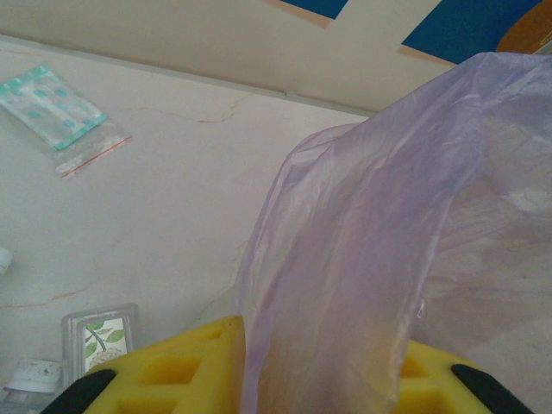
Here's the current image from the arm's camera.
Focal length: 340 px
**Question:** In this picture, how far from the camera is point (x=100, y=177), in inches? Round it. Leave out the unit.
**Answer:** 14

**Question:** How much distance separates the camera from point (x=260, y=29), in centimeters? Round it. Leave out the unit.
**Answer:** 45

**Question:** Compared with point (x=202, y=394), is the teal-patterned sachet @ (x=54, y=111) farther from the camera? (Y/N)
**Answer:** Y

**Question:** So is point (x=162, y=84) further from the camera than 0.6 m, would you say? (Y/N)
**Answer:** N

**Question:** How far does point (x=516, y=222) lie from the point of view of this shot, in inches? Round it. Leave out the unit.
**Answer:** 8

